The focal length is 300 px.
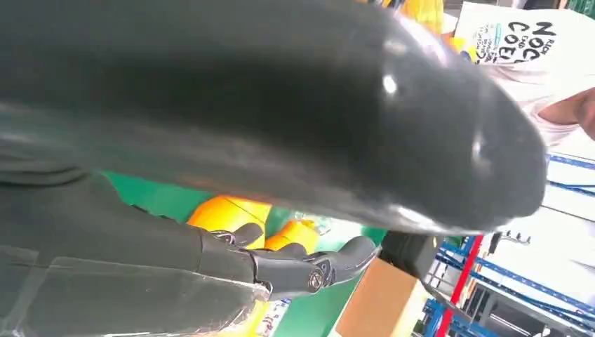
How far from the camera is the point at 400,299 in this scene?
715 mm

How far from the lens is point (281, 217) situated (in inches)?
15.89

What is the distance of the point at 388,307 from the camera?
71.4 centimetres

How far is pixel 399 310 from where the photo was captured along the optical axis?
0.705 metres
